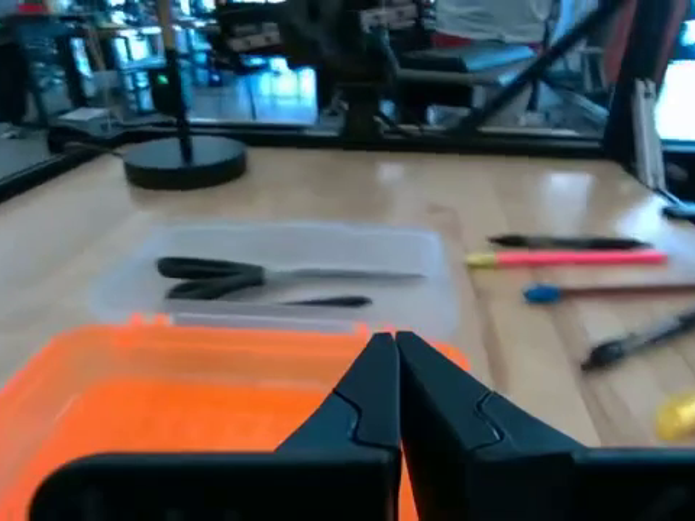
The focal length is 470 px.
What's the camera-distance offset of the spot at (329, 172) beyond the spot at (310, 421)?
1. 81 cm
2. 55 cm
2
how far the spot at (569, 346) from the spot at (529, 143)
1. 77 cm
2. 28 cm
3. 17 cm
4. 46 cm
4
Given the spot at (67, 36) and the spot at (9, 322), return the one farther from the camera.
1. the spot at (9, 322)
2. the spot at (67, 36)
2
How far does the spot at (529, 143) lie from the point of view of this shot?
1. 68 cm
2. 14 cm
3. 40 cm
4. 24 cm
1
